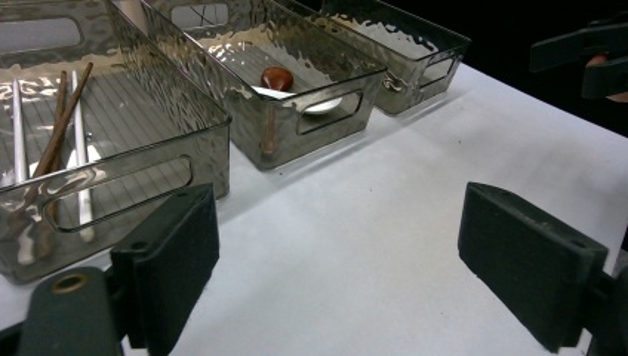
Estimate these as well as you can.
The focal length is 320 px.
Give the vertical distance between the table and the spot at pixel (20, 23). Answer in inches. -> About 2.2 in.
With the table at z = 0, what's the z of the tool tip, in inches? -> About 5.1 in.
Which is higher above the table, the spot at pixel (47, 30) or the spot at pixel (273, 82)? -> The spot at pixel (47, 30).
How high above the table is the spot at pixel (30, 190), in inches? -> About 2.8 in.
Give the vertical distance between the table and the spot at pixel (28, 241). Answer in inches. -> About 1.5 in.
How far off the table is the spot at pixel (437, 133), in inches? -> About 0.0 in.
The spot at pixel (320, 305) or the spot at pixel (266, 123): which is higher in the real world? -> The spot at pixel (266, 123).
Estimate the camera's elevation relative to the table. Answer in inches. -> About 8.3 in.
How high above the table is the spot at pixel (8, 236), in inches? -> About 1.8 in.
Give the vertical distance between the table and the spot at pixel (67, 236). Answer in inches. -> About 1.2 in.
